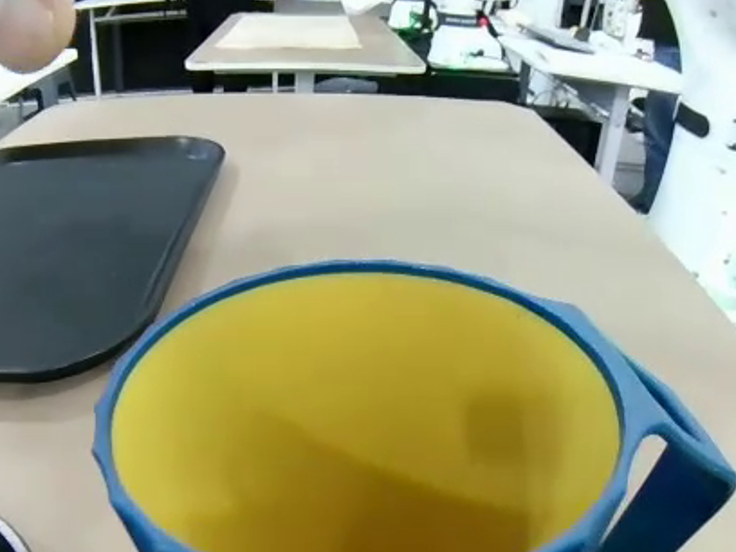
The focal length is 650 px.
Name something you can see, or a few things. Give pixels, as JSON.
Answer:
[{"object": "mug", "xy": [368, 491]}]

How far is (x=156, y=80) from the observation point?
4.365 meters

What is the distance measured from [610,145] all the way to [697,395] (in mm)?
1738

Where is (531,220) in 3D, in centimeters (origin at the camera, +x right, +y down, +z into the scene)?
(11.7, -4.1, 46.1)

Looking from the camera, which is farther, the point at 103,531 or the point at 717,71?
the point at 717,71

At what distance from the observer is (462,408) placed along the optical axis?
0.123m

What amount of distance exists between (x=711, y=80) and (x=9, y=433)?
678 millimetres

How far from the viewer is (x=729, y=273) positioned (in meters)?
0.648

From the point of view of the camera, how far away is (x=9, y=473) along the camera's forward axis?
0.222 m

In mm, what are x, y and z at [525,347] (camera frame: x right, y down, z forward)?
(27, 12, 110)

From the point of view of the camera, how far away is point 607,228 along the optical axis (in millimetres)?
459

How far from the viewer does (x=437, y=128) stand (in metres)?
0.662

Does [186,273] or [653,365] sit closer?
[653,365]

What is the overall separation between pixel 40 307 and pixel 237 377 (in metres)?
0.255

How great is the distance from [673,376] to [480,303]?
23.5cm

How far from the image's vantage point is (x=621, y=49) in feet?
7.189

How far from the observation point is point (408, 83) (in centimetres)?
173.3

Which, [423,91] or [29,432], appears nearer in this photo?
[29,432]
